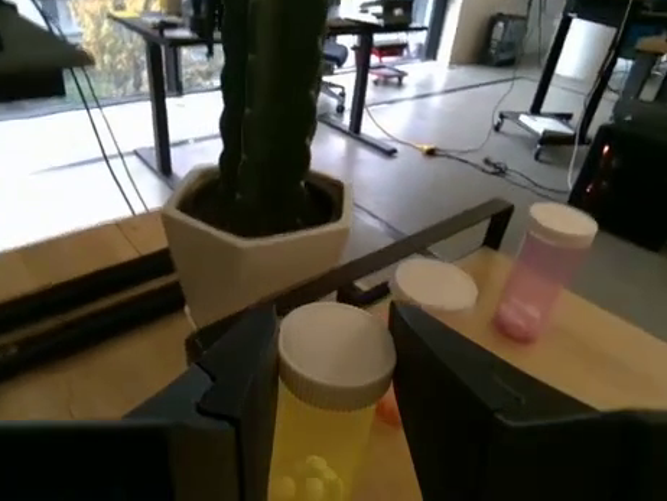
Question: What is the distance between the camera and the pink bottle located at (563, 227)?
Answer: Estimated at 7.4 inches.

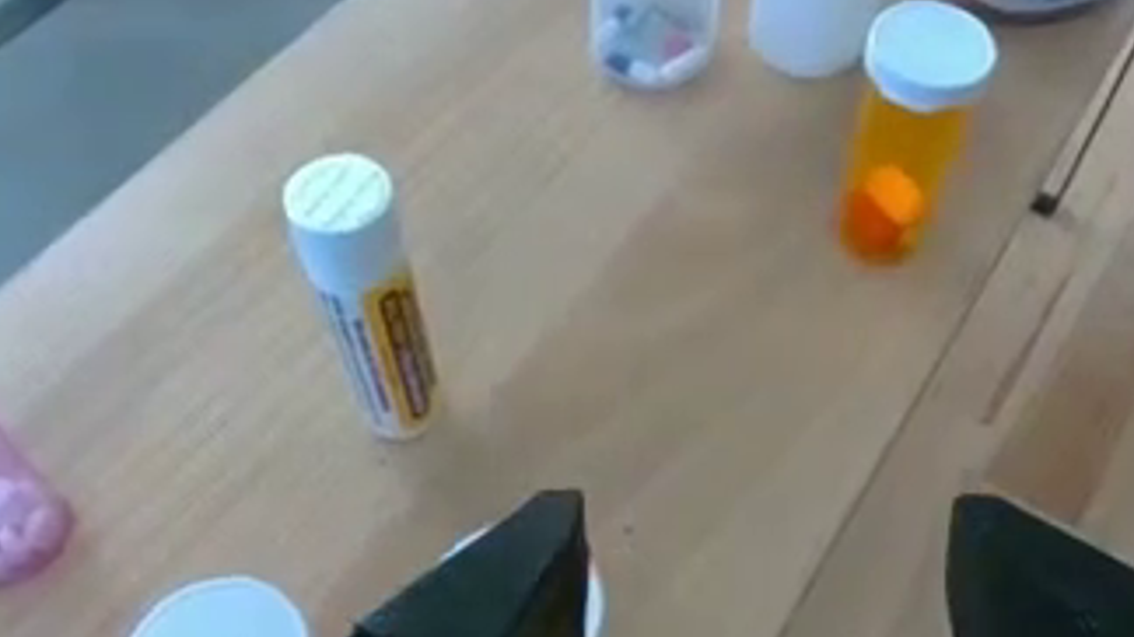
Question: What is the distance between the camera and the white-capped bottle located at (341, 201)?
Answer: Estimated at 7.5 inches.

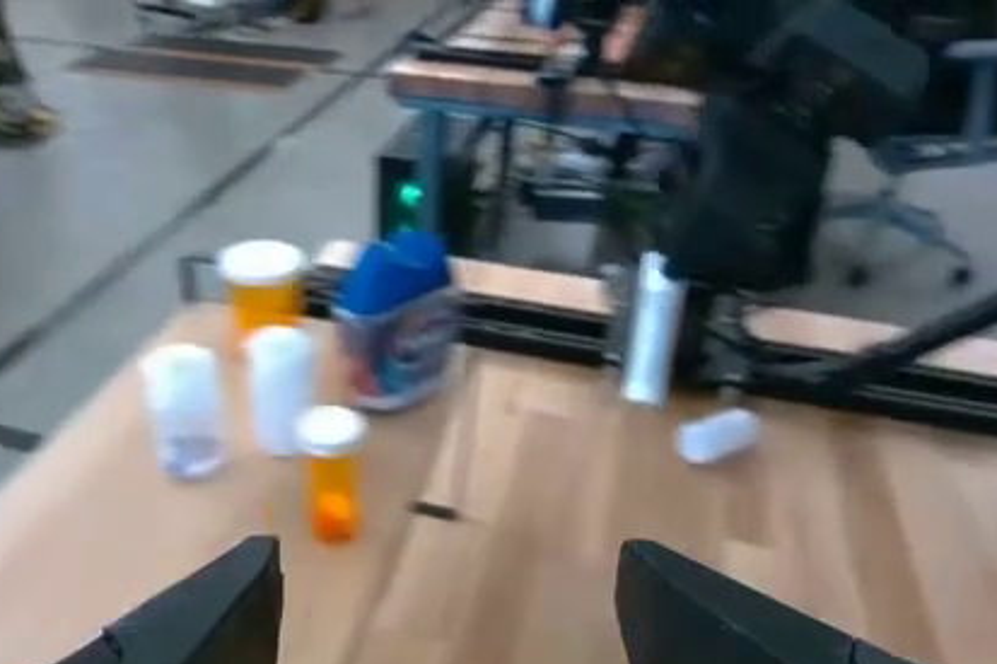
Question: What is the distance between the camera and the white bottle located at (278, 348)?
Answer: Estimated at 15.0 inches.

